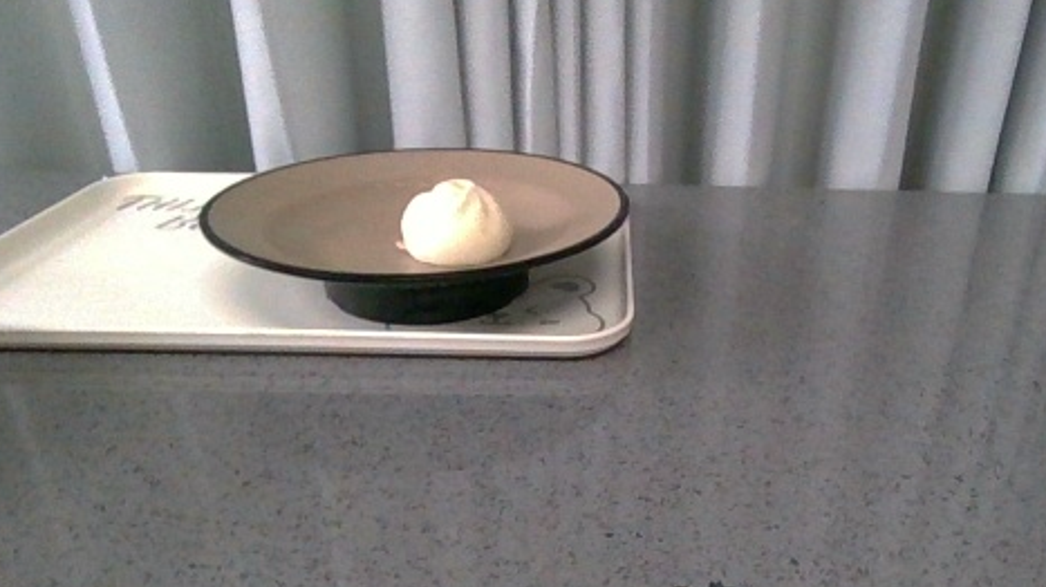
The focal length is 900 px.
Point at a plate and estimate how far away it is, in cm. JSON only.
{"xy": [319, 218], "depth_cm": 51.8}
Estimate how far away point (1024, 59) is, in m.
0.673
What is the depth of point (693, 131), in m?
0.723
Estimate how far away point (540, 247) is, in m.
0.476
